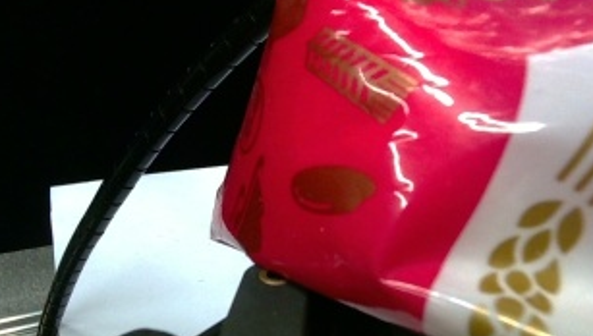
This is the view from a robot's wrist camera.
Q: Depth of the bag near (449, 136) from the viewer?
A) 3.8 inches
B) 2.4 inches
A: B) 2.4 inches
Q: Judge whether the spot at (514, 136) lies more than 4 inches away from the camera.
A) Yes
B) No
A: B) No
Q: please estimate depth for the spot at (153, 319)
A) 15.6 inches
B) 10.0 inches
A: B) 10.0 inches
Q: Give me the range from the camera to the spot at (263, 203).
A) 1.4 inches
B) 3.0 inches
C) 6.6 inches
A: B) 3.0 inches
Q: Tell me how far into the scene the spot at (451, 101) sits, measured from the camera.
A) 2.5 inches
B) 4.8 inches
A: A) 2.5 inches
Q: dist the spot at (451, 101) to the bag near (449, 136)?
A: 0.2 inches.
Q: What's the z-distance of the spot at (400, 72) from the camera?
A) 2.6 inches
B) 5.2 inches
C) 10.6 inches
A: A) 2.6 inches
